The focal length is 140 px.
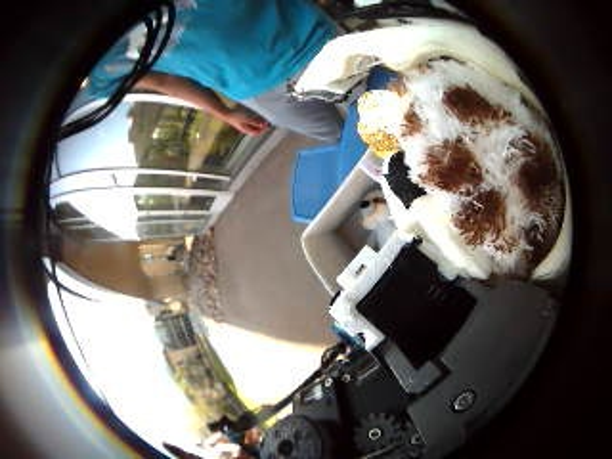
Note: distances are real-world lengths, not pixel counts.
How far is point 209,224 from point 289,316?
3243 mm

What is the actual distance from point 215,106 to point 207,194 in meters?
2.485

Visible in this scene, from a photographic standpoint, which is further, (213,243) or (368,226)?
(213,243)

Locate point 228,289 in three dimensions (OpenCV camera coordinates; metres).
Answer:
(-1.897, 1.602, 3.230)

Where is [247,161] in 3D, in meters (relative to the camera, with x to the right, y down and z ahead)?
(-0.820, -0.934, 1.932)

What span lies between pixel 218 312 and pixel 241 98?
5.784 m

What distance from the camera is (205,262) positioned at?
159.78 inches

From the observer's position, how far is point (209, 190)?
7.482 ft

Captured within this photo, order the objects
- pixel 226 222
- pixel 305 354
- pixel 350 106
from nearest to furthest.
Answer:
1. pixel 350 106
2. pixel 305 354
3. pixel 226 222

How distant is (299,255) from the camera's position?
1.603 metres

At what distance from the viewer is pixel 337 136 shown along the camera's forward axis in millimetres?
652

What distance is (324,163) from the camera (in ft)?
2.629

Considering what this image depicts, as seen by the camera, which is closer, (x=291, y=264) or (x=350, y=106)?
(x=350, y=106)

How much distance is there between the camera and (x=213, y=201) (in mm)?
2699

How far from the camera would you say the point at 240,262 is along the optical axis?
2.625m

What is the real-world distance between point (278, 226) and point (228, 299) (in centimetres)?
293.5

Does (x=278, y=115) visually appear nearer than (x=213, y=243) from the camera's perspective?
Yes

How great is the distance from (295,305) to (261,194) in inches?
62.15

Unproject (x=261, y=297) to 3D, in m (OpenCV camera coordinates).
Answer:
(-0.710, 1.176, 2.203)

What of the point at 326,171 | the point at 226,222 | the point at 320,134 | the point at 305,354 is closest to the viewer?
the point at 320,134

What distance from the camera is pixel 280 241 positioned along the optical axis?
1.805 m

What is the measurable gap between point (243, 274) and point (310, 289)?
1.604m

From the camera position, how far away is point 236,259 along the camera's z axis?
2.735 m
